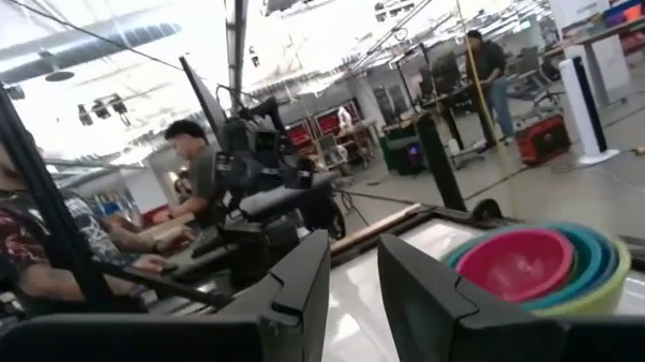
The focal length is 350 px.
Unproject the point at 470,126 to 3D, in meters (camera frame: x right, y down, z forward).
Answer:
(1.719, -0.626, 4.030)

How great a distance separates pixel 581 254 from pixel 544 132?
3.329 meters

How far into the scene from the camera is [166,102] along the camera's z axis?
3.654 m

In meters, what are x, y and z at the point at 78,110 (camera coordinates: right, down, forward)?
(-2.420, -0.696, 3.405)

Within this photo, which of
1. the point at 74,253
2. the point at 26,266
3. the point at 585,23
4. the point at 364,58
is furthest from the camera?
the point at 364,58

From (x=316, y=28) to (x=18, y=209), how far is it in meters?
3.780

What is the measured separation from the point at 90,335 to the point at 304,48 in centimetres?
446.0

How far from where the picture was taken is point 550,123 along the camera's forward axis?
3.118m

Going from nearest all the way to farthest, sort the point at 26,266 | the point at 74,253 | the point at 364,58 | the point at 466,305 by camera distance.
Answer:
the point at 466,305 < the point at 74,253 < the point at 26,266 < the point at 364,58

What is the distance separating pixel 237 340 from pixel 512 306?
50 millimetres

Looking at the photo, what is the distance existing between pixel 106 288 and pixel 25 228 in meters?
0.548

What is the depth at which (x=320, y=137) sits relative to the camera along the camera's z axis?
170.06 inches

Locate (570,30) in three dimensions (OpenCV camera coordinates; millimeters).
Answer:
(2399, -1455, 3361)

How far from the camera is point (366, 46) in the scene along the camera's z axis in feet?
14.031

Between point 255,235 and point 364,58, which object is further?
point 364,58

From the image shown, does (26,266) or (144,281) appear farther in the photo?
(26,266)

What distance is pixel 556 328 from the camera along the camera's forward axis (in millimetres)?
36

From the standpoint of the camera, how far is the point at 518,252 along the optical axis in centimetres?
40.4

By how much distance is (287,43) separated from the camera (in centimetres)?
415.8

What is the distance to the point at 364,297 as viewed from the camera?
588mm

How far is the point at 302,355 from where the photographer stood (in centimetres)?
6.5

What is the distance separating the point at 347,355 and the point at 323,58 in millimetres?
4153
